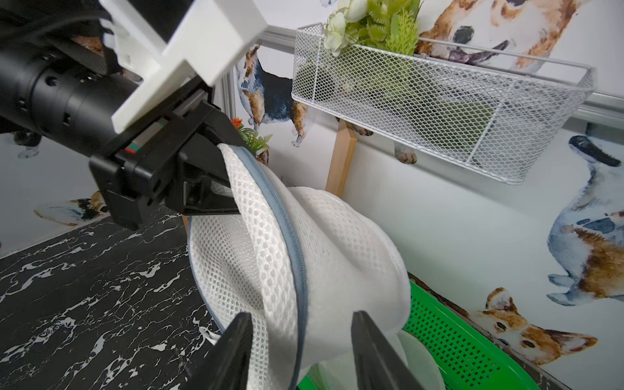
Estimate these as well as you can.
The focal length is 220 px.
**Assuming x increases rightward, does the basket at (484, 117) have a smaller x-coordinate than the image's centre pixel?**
no

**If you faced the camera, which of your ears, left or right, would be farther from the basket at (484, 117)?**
right

